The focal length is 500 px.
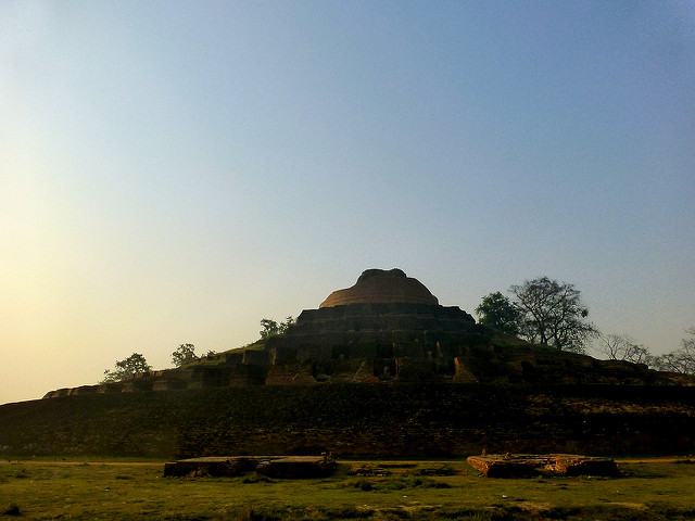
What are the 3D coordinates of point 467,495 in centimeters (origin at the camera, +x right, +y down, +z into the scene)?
(233, 457, 972)

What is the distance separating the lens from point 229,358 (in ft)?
118

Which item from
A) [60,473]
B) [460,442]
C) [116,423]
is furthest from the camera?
[116,423]

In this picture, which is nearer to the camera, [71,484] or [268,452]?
[71,484]

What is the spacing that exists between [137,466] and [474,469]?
11.4 m

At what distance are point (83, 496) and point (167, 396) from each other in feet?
51.8

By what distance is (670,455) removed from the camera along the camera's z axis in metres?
18.6

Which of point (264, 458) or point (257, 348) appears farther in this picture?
point (257, 348)

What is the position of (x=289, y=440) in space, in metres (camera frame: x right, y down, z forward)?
(-2.31, 7.15, 19.89)

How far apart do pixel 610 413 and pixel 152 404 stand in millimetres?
21074

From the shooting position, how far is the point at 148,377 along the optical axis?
32.5m

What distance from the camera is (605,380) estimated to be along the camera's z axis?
26719 millimetres

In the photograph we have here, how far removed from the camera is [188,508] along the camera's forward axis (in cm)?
853

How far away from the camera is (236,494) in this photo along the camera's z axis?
10.1 metres

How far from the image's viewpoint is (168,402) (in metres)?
24.8

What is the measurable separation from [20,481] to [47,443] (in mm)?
11424

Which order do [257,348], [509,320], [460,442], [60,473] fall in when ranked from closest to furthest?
[60,473]
[460,442]
[257,348]
[509,320]

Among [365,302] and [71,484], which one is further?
[365,302]

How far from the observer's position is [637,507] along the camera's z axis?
8500 millimetres

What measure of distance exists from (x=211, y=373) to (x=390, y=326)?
616 inches

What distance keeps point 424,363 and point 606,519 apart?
1922 centimetres

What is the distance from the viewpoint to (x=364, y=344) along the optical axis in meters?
31.9

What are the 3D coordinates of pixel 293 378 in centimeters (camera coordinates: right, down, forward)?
(-290, 635, 2694)
